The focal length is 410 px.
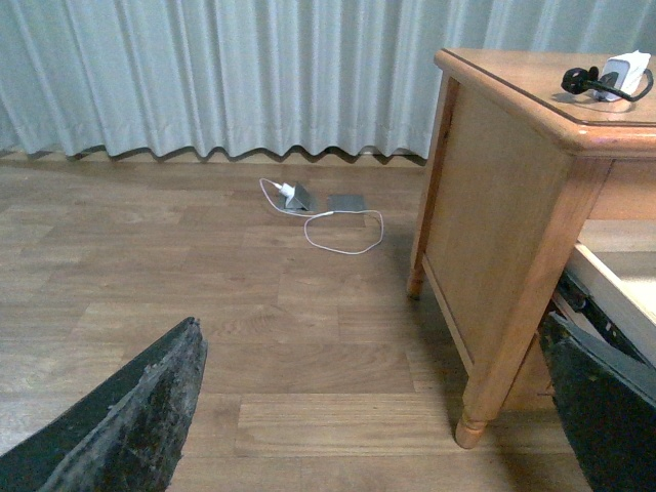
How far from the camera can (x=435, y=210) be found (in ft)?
2.599

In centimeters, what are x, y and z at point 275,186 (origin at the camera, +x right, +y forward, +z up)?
(-17.6, 137.8, 22.0)

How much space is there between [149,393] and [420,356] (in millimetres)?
787

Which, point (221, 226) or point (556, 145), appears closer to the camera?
point (556, 145)

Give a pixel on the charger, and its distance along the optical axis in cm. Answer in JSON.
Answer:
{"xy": [615, 77], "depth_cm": 37.3}

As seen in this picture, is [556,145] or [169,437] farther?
[556,145]

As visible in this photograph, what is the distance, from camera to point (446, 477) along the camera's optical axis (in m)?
0.606

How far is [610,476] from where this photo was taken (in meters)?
0.077

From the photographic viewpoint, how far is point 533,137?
40.7 centimetres

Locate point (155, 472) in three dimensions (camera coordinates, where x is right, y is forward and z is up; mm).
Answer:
(-34, 81, -44)

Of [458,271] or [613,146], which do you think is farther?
[458,271]

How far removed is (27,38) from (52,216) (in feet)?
2.034

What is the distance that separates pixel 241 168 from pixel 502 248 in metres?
1.234

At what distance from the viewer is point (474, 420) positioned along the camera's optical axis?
0.593m

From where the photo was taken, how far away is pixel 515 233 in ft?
1.488

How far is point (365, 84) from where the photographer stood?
58.76 inches

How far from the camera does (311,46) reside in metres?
1.393

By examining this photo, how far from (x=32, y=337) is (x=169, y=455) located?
93.4cm
